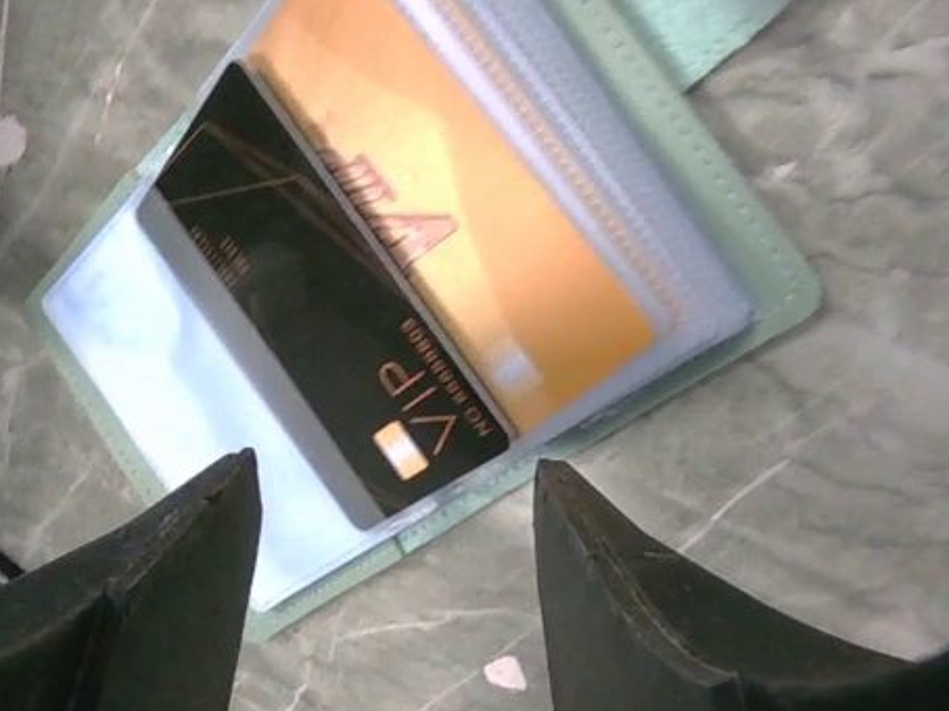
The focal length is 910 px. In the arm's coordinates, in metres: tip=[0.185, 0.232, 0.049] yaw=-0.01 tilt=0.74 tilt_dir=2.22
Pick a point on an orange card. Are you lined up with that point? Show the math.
Orange card: pixel (475, 210)
Going straight down, the gripper lands at: (453, 432)
Error right in the image: about 0.005 m
Error up in the image: about 0.041 m
Image right, in the arm's axes = (cos(yaw), sin(yaw)) = (cos(-0.01), sin(-0.01)) = (1.000, -0.010)
Image up, in the arm's axes = (-sin(yaw), cos(yaw)) = (0.010, 1.000)
Move = error right * image right + error up * image up = 0.005 * (1.000, -0.010) + 0.041 * (0.010, 1.000) = (0.005, 0.041) m
Target = tip + move = (0.185, 0.232) + (0.005, 0.041) = (0.190, 0.273) m
Length of the move = sqrt(0.005^2 + 0.041^2) = 0.041 m
Lined up (within 0.02 m)? 0.041 >= 0.02, so no
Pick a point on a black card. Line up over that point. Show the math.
Black card: pixel (329, 293)
Going straight down, the gripper lands at: (453, 432)
Error right in the image: about -0.026 m
Error up in the image: about 0.024 m
Image right, in the arm's axes = (cos(yaw), sin(yaw)) = (cos(-0.01), sin(-0.01)) = (1.000, -0.010)
Image up, in the arm's axes = (-sin(yaw), cos(yaw)) = (0.010, 1.000)
Move = error right * image right + error up * image up = -0.026 * (1.000, -0.010) + 0.024 * (0.010, 1.000) = (-0.026, 0.024) m
Target = tip + move = (0.185, 0.232) + (-0.026, 0.024) = (0.159, 0.256) m
Length of the move = sqrt((-0.026)^2 + 0.024^2) = 0.035 m
Lined up to begin with (within 0.02 m)? 0.035 >= 0.02, so no
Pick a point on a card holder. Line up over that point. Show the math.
Card holder: pixel (757, 272)
Going straight down, the gripper lands at: (453, 432)
Error right in the image: about 0.048 m
Error up in the image: about 0.031 m
Image right, in the arm's axes = (cos(yaw), sin(yaw)) = (cos(-0.01), sin(-0.01)) = (1.000, -0.010)
Image up, in the arm's axes = (-sin(yaw), cos(yaw)) = (0.010, 1.000)
Move = error right * image right + error up * image up = 0.048 * (1.000, -0.010) + 0.031 * (0.010, 1.000) = (0.048, 0.031) m
Target = tip + move = (0.185, 0.232) + (0.048, 0.031) = (0.233, 0.263) m
Length of the move = sqrt(0.048^2 + 0.031^2) = 0.057 m
Lined up to begin with (within 0.02 m)? 0.057 >= 0.02, so no
